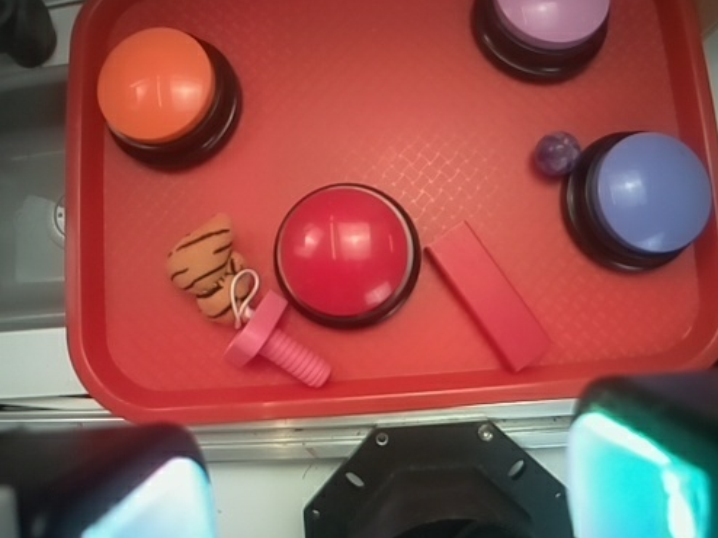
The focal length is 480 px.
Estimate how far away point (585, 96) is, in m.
0.30
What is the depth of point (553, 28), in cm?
27.1
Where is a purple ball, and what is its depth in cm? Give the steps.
Position in the image: (558, 151)
Endpoints: (535, 154), (580, 154)
Size in pixels = 580 − 535 = 45 px
Actual size ≈ 2.5 cm
Depth = focal length × actual size / size in pixels = 480 × 2.5 / 45 = 26.7 cm
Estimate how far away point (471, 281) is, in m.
0.28
